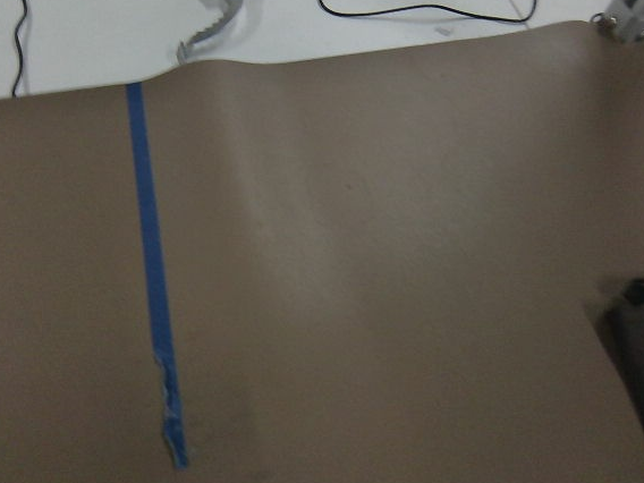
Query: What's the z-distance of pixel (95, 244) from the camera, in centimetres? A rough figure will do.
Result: 27
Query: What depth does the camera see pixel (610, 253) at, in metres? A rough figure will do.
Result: 0.34
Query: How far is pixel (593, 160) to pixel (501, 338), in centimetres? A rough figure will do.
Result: 17
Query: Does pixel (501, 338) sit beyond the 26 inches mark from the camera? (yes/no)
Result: No
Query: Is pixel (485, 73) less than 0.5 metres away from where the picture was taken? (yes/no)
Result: Yes
